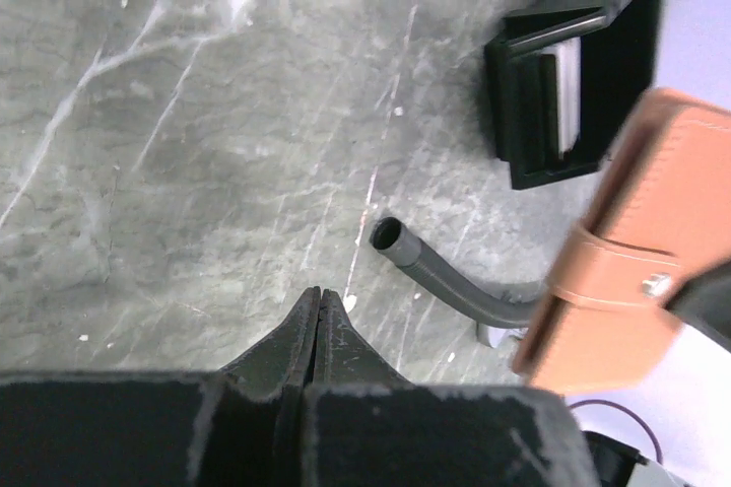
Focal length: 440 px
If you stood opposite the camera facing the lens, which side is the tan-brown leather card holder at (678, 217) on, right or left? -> left
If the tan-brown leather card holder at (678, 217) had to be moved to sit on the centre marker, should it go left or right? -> left
